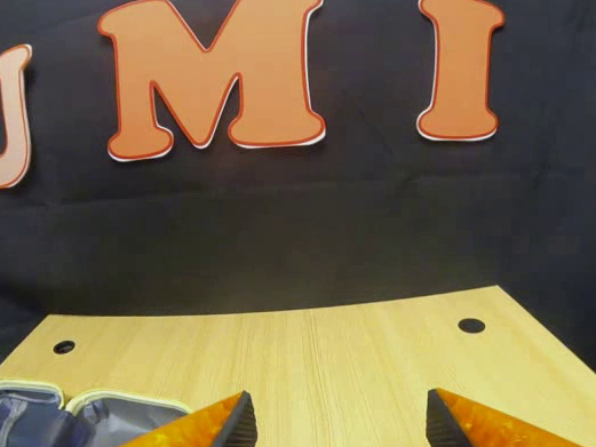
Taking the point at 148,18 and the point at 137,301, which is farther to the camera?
the point at 137,301

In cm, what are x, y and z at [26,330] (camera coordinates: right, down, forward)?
(-69.2, 29.3, 69.8)

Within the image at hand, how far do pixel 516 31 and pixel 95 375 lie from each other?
1.050m

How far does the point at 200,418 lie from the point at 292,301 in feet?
2.018

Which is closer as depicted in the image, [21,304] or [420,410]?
[420,410]

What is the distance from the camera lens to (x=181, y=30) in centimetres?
48.0

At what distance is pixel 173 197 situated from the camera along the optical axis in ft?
2.002

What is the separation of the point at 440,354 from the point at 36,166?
2.732ft

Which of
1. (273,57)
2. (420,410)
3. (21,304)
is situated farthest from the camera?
(21,304)

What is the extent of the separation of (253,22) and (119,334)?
0.711 meters

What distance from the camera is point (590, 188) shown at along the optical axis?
2.005 ft

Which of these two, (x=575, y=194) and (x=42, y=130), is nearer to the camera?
(x=42, y=130)

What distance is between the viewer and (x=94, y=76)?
503mm

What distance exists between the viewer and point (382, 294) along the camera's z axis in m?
0.732

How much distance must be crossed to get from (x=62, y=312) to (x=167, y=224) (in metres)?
0.399

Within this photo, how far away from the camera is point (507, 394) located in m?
0.428

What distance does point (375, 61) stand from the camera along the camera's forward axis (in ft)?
1.715

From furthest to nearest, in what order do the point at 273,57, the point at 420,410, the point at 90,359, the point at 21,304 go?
the point at 21,304
the point at 90,359
the point at 273,57
the point at 420,410

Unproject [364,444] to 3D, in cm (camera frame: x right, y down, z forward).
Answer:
(8.0, 32.5, 39.1)

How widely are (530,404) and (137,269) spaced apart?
739mm

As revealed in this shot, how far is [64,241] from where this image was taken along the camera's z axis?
633mm

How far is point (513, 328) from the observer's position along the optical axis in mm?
587

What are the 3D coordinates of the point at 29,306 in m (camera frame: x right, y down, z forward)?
(-0.651, 0.215, 0.684)
